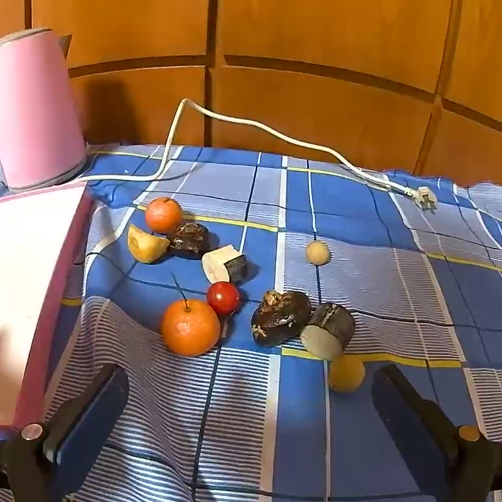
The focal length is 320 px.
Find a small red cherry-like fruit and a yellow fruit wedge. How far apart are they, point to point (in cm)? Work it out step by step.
Small red cherry-like fruit: at (223, 295), depth: about 24.2 cm
Yellow fruit wedge: at (146, 248), depth: about 26.9 cm
Difference across the image: about 8.1 cm
Depth difference = 26.9 - 24.2 = 2.7 cm
Straight-line distance = sqrt(difference across the image^2 + depth difference^2) = sqrt(8.1^2 + 2.7^2) = 8.5 cm
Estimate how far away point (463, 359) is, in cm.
22.7
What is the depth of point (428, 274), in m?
0.309
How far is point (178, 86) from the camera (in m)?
0.449
